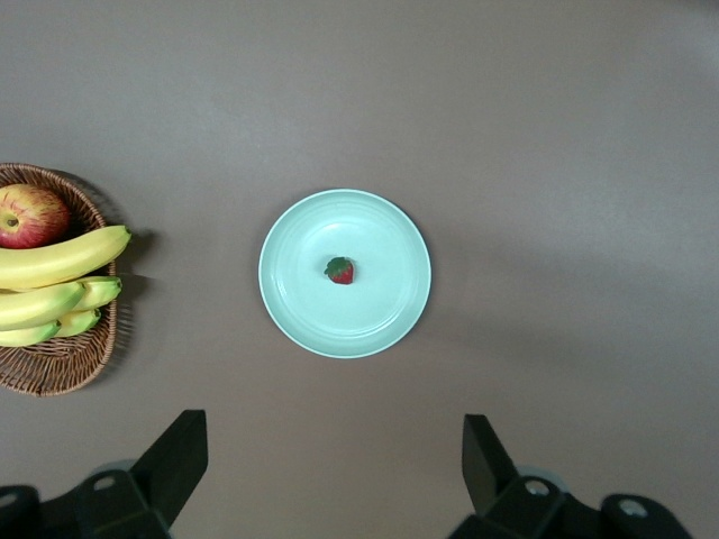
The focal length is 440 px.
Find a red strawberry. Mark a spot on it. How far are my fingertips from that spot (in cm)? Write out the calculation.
Where the fingertips would meet: pixel (335, 438), depth ≈ 16.4 cm
Red strawberry: pixel (340, 270), depth ≈ 49.4 cm
Ahead = object depth - fingertip depth = 49.4 - 16.4 = 33.0 cm
Right of the fingertips ≈ -1.5 cm
Down from the fingertips ≈ -6.7 cm
Straight-line distance = √(ahead² + right² + down²) = √(33.0² + (-1.5)² + (-6.7)²) = 33.7 cm
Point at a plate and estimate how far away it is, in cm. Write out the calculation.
Location: (357, 319)
Opposite edges: (306, 197), (382, 349)
Size in the image = √((382 - 306)² + (349 - 197)²) = 170 px
Real size ≈ 19.8 cm
Depth = focal length × real size / size in the image = 440 × 19.8 / 170 = 51.2 cm
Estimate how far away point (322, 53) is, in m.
0.481
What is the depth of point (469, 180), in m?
0.501
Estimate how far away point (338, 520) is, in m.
0.590
